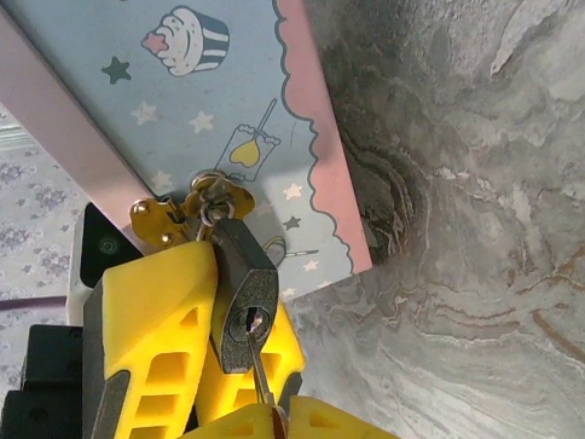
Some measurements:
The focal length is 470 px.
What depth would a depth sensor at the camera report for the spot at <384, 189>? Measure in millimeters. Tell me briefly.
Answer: 190 mm from the camera.
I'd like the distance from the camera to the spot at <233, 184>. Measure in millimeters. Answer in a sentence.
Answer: That's 136 mm.
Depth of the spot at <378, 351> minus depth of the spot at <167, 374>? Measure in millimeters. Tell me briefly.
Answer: 103 mm behind.
